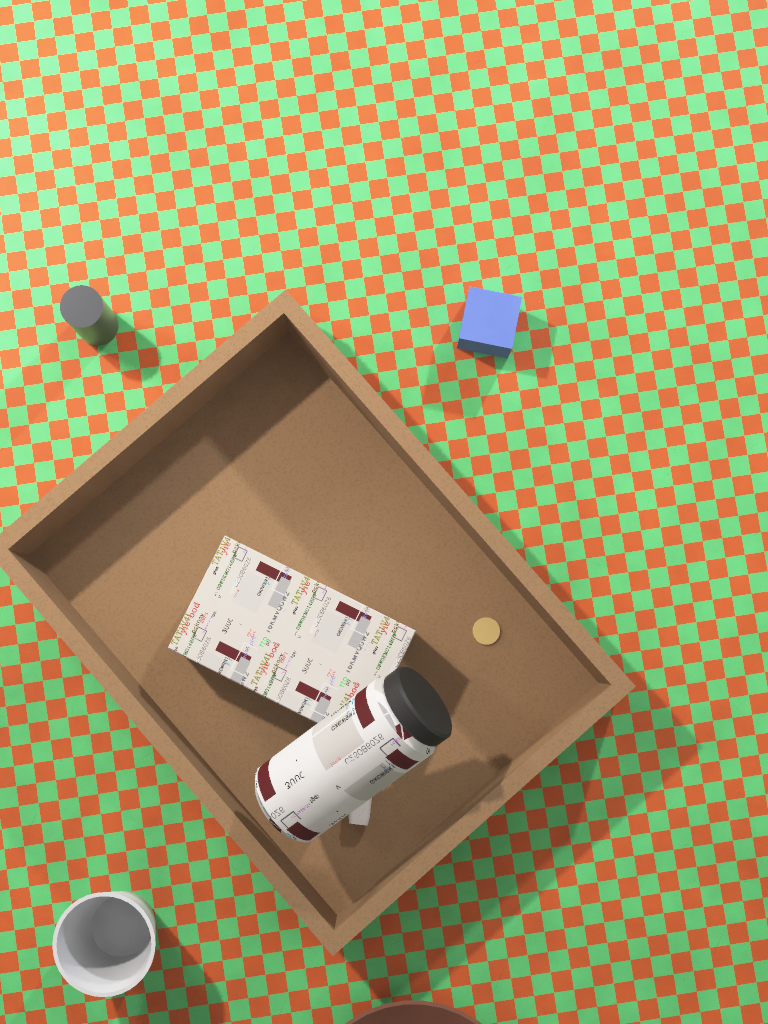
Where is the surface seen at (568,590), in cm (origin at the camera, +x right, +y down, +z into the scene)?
(14.7, 6.3, 127.6)

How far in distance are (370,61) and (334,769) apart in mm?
581

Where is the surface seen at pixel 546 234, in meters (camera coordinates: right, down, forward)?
(0.132, -0.226, 1.301)

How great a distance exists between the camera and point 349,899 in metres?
1.25

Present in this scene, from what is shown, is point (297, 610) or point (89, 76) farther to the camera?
point (89, 76)

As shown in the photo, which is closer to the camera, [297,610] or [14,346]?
[297,610]

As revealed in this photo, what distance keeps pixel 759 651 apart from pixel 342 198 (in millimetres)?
495

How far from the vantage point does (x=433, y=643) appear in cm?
126.9

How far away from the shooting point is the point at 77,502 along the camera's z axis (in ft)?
4.08

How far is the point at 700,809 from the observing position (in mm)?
1261

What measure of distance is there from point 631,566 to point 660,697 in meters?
0.11

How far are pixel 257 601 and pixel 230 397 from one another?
0.589ft

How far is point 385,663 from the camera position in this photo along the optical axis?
120.5 cm

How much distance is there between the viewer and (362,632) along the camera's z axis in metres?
1.21

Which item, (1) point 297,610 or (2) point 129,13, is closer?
(1) point 297,610

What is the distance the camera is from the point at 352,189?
51.34 inches

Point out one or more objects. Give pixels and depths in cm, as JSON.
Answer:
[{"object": "cylinder", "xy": [89, 315], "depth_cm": 122.1}, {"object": "block", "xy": [489, 322], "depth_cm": 125.2}]

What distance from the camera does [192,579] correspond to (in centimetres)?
127.3
